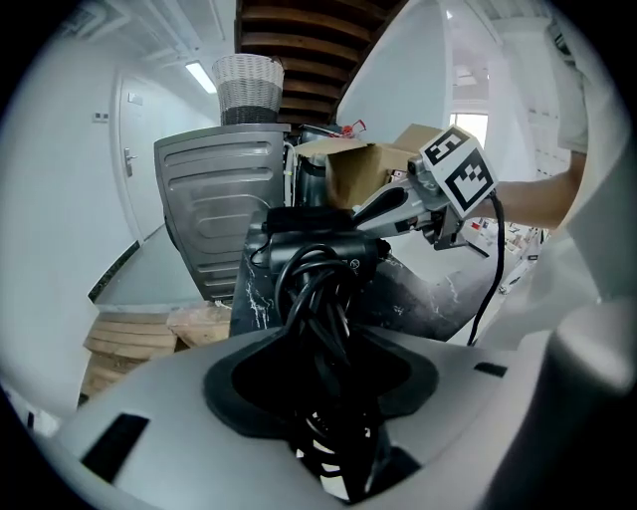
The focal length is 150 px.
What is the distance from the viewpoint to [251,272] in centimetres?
21.2

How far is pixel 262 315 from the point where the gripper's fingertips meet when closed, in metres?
0.085

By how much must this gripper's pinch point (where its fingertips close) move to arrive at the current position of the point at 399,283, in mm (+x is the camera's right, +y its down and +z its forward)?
(117, -8, 111)

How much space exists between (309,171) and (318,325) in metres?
1.582

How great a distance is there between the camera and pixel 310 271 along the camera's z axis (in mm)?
111

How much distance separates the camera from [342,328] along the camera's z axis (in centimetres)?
9.4

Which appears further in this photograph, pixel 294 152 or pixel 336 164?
pixel 336 164

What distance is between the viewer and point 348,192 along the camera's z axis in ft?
2.275

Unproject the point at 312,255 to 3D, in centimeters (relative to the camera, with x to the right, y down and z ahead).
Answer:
(-0.7, 0.1, 12.0)

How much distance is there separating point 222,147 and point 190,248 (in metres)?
0.452

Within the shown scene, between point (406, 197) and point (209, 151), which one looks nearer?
point (406, 197)

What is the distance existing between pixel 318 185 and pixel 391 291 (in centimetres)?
143.0

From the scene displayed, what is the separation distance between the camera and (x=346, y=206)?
0.740 meters

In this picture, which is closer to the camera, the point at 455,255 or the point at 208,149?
the point at 455,255

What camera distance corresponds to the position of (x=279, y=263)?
5.12 inches

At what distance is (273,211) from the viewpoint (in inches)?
17.78

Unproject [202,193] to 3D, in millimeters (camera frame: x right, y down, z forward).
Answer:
(-455, -235, 472)

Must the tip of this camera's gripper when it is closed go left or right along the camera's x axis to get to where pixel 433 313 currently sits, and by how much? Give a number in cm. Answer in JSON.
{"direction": "right", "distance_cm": 14.6}

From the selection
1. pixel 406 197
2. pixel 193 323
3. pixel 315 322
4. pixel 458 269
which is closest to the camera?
pixel 315 322

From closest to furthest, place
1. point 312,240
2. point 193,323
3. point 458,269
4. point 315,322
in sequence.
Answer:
point 315,322 → point 312,240 → point 458,269 → point 193,323

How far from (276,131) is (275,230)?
402 mm

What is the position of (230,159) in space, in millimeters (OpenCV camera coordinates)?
(-327, -344, 446)

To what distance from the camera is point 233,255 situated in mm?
656

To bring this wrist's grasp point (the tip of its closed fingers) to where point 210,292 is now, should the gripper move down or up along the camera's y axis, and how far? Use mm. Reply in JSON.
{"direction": "down", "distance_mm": 160}

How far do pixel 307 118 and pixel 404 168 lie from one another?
2184mm

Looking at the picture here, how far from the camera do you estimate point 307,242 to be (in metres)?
0.135

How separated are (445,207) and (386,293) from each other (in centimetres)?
13.4
